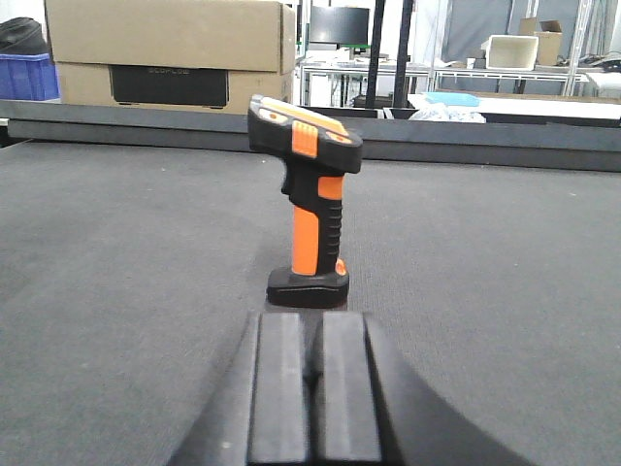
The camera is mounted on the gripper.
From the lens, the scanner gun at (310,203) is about 16.8 inches away.
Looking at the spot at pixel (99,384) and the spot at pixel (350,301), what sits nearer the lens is the spot at pixel (99,384).
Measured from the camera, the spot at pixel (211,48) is 38.9 inches away.
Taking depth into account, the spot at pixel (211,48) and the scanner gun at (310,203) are 27.1 inches apart.
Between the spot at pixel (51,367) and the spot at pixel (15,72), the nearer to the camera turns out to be the spot at pixel (51,367).
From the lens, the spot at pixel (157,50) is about 39.1 inches away.
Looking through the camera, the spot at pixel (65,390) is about 13.3 inches away.
